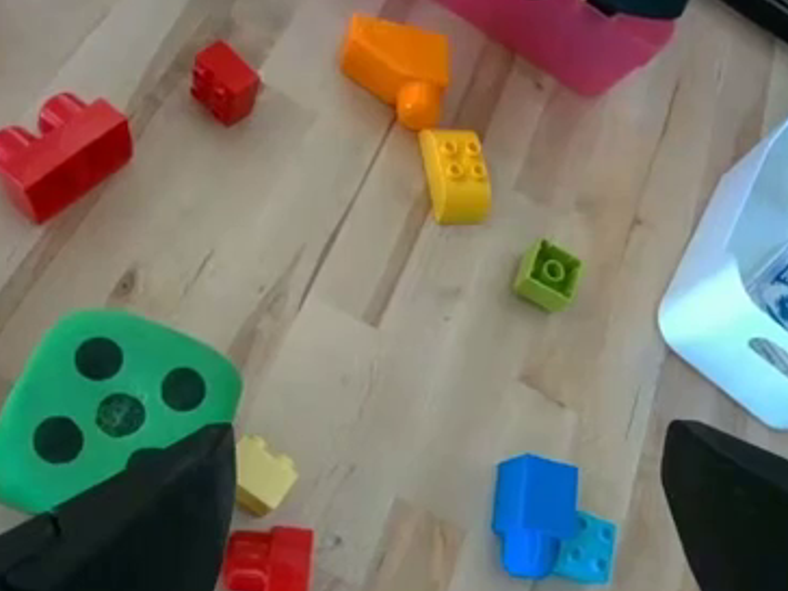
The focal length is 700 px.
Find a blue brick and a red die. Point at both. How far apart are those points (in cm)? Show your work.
Blue brick: pixel (587, 550), depth: about 36.5 cm
Red die: pixel (226, 83), depth: about 37.8 cm
Difference in the image plane: about 31.4 cm
Depth difference = 37.8 - 36.5 = 1.3 cm
Distance = sqrt(difference in the image plane^2 + depth difference^2) = sqrt(31.4^2 + 1.3^2) = 31.4 cm
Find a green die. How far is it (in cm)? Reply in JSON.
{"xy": [124, 386], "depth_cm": 26.2}
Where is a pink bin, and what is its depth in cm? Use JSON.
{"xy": [587, 46], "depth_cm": 46.7}
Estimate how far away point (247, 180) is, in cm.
39.7
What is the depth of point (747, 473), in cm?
8.6
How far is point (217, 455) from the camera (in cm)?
9.7
